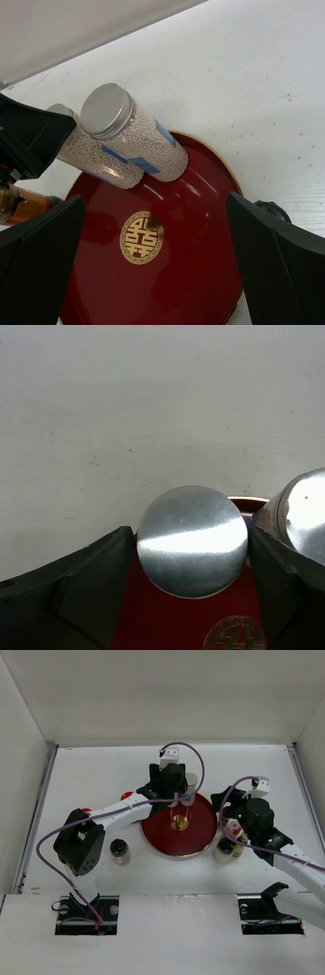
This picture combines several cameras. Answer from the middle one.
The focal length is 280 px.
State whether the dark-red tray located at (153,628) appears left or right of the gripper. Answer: Left
